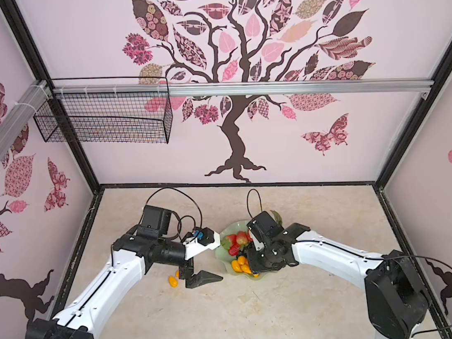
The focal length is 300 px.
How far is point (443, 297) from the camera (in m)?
0.95
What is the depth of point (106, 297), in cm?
48.5
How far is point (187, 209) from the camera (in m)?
1.17
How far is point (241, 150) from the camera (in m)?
1.17
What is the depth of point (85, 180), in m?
1.19
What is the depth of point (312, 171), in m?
1.24
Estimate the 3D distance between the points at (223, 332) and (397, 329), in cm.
50.1
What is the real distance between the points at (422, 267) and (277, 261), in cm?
62.7
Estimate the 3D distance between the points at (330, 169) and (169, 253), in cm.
83.2
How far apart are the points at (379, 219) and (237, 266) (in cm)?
58.3
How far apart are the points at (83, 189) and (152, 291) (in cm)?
54.8
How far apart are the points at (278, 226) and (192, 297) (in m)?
0.38
